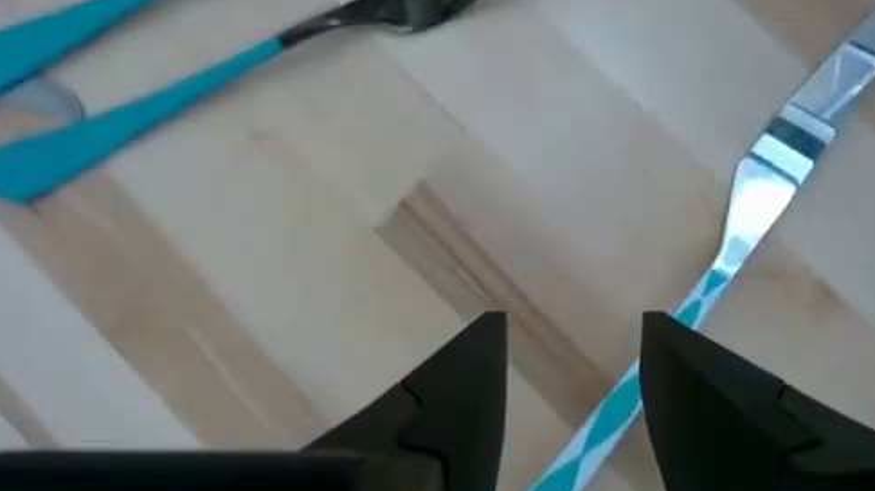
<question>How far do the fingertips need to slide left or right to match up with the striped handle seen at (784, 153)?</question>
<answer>6.9 centimetres right</answer>
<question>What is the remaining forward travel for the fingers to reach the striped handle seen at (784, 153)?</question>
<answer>about 7.9 centimetres</answer>
